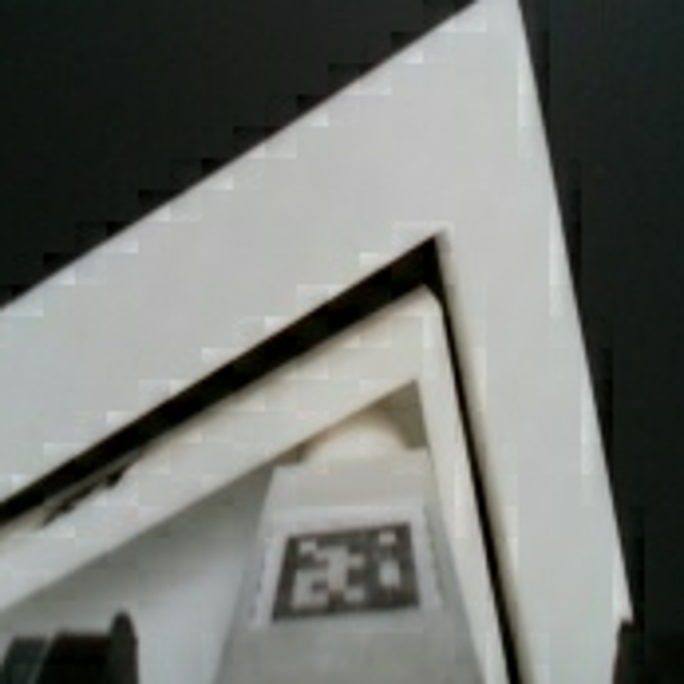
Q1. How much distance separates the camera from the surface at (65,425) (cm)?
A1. 11.8 cm

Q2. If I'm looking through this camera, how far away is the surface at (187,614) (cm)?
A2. 14.6 cm

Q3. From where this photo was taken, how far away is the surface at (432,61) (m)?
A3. 0.113 m

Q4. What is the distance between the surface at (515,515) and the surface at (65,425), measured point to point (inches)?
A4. 3.4 in

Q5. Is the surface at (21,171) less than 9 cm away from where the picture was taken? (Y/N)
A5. N

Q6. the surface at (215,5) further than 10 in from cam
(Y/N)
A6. N

